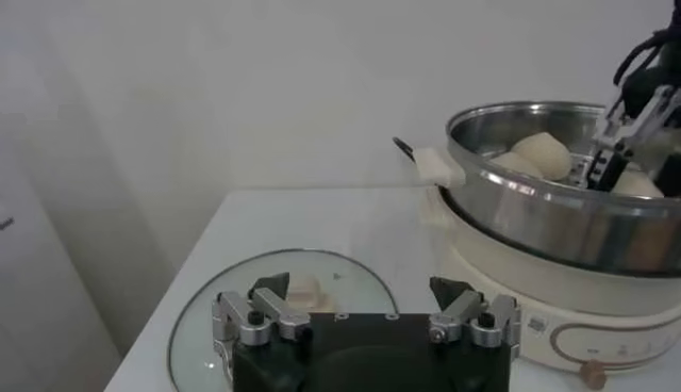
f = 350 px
What's the distance from my viewpoint to the white handle @ (441,170), in millimetres? Use a full sentence.
The distance from the camera to the white handle @ (441,170) is 390mm.
In this picture, how far from the camera is the lid, in millimetres? Use a full sentence.
The lid sits 501mm from the camera.
What is the true length of the white handle @ (441,170), not its size in pixels, in millimetres? Use a full sentence.
The actual length of the white handle @ (441,170) is close to 63mm.
